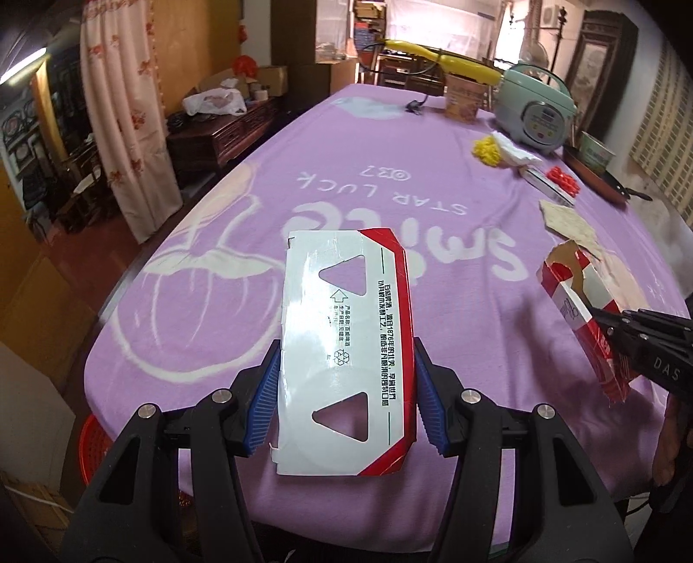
**Question:** What's the camera depth reading for the flattened white carton at (347, 347)? Use centimetres. Round it. Use a full sentence.
**Answer:** The distance from the camera to the flattened white carton at (347, 347) comes out to 11cm.

**Question:** ok so the surface at (423, 256) and the surface at (160, 108), which one is further away from the camera in this shot
Answer in a sentence.
**Answer:** Of the surface at (423, 256) and the surface at (160, 108), the one with the larger depth is the surface at (160, 108).

**Question:** How long would a straight line from the flattened white carton at (347, 347) to the surface at (412, 169) be? Use centimetres. Round it. Answer in a sentence.
**Answer:** The 3D distance between the flattened white carton at (347, 347) and the surface at (412, 169) comes to 29cm.

**Question:** So how much further back is the surface at (130, 260) than the surface at (412, 169), then? Use centimetres. Round it. Answer in a sentence.
**Answer:** The additional distance from the camera to the surface at (130, 260), beyond the surface at (412, 169), is 102cm.

